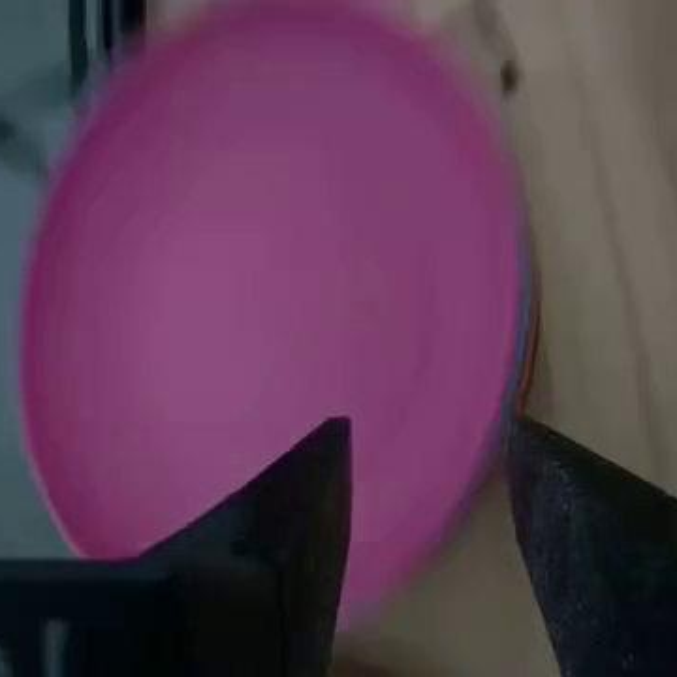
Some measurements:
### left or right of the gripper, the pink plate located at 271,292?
left

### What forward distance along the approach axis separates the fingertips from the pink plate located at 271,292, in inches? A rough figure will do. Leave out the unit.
4

